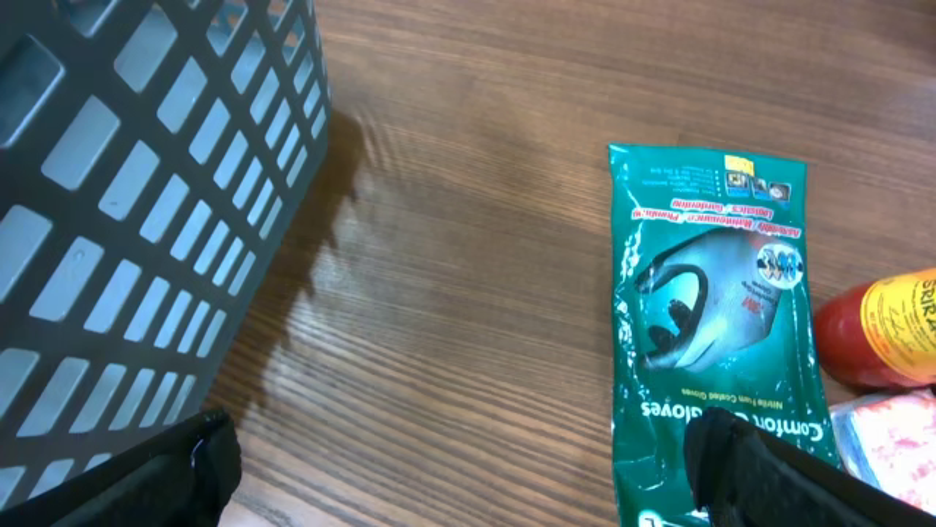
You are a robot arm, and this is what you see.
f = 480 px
Would 20 centimetres of travel straight ahead put the fingertips further forward than the red bottle?
Answer: yes
Which way along the image's horizontal axis does the teal packet need to go to meet the red bottle? Reply with left or right.
Answer: right
